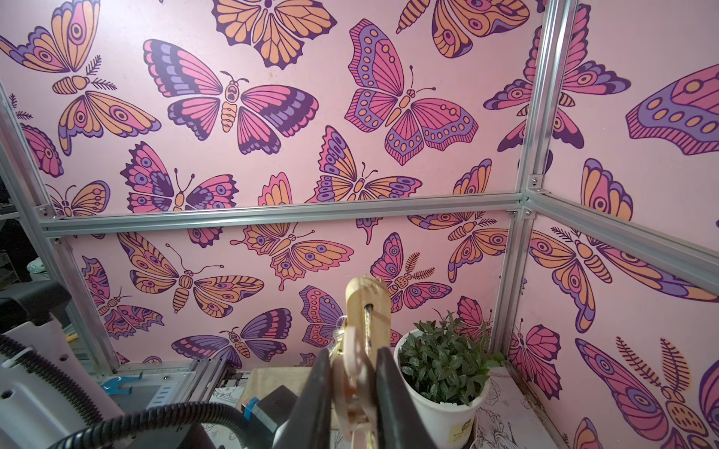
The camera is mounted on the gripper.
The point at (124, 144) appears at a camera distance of 19.6 in.
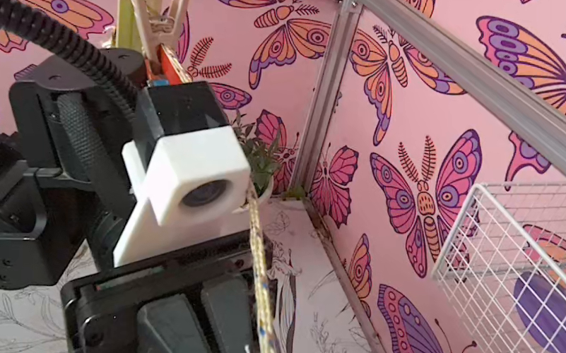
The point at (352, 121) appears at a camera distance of 32.2 in.
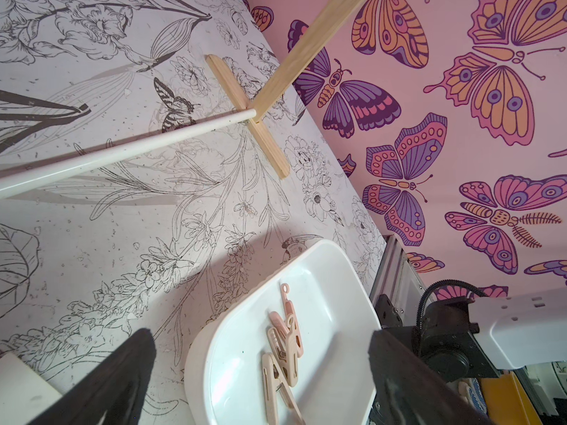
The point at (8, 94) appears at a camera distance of 7.3 in.
